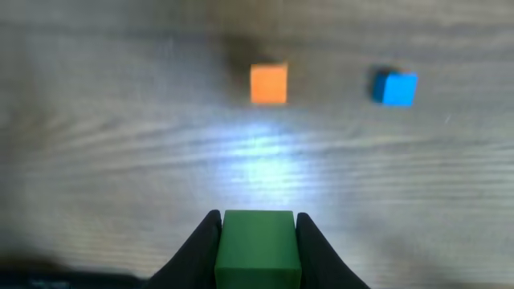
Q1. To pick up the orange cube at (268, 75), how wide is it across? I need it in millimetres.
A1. roughly 28 mm

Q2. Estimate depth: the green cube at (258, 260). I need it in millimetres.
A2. roughly 79 mm

